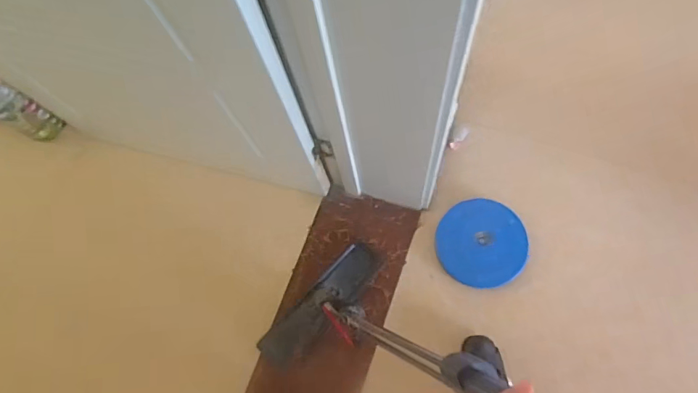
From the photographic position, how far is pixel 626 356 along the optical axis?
1.215m

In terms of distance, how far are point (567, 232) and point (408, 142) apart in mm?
513

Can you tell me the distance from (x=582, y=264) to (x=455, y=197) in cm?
39.3

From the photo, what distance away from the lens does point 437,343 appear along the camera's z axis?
3.926 feet

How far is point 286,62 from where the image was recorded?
783mm

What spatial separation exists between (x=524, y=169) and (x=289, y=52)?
0.846 meters

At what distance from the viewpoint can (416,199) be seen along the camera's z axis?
4.496 ft

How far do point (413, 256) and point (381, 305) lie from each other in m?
0.170

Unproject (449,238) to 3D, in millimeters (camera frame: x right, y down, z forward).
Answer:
(294, 124, 1335)

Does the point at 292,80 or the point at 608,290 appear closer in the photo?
the point at 292,80

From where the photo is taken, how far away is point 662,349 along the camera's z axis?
4.042 ft

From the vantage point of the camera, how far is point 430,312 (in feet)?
4.109

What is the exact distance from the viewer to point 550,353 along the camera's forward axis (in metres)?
1.229

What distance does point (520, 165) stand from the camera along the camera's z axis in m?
1.321

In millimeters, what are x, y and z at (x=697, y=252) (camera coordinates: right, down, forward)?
(1006, 162, 1317)

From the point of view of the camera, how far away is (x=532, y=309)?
127.2cm

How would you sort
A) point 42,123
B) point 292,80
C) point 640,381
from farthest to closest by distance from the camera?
1. point 42,123
2. point 640,381
3. point 292,80

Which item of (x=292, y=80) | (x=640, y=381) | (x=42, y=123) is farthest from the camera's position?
(x=42, y=123)

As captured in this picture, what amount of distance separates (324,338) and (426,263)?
35.9 centimetres

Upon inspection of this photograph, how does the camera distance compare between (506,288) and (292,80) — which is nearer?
(292,80)

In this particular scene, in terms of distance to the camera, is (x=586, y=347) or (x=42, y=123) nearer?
(x=586, y=347)

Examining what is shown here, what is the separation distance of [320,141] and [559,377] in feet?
2.889

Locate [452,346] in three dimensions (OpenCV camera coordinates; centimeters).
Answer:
(27.1, 39.5, 119.6)
